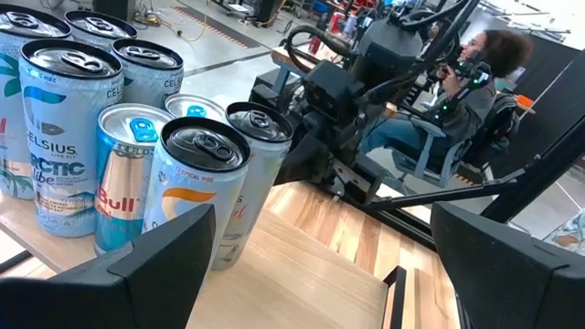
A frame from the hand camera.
Distance of the spot at pixel (281, 249) from the lens, in cm?
34 centimeters or so.
Distance of the spot at pixel (489, 130) from the lens, in cm?
206 centimeters or so.
Distance of the spot at pixel (436, 178) from the lens, in cm?
207 centimeters or so.
